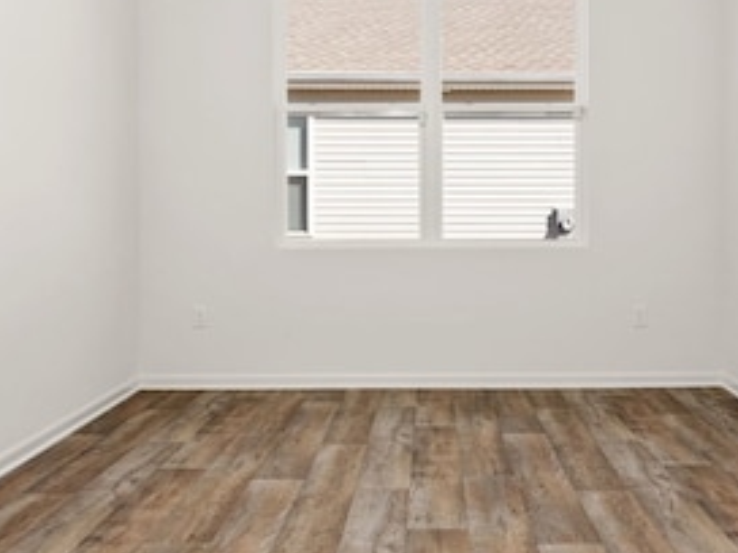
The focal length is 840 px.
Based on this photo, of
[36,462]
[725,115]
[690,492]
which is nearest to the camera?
[690,492]

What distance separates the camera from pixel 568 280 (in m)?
4.91

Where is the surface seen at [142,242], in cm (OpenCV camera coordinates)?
(-130, -21, 504)

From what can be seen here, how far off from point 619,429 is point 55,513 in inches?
94.7

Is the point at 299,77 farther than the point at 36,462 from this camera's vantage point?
Yes

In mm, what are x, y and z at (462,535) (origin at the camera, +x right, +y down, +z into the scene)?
(299, 793, 2681)

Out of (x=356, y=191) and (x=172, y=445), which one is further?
(x=356, y=191)

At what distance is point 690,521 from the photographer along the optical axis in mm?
2739

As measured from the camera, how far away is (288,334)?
5.04 metres

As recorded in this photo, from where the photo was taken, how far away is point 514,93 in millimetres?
4964

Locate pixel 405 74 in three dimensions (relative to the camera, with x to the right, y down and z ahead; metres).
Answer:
(0.23, -1.23, 5.00)

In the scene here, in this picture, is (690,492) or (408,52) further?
(408,52)

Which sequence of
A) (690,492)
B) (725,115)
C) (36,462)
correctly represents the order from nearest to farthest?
(690,492)
(36,462)
(725,115)

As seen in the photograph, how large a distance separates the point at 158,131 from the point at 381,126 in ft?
4.27

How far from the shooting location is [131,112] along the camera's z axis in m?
4.86

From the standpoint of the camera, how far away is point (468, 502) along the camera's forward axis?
9.77ft

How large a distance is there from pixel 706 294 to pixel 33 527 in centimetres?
371

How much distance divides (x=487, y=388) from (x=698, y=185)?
172 centimetres

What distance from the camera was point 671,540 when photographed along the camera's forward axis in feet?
8.47

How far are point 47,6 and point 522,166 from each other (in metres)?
2.71

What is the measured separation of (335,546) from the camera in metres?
2.63

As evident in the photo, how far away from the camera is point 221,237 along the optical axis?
5007 millimetres

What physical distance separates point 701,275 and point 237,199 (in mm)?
2760
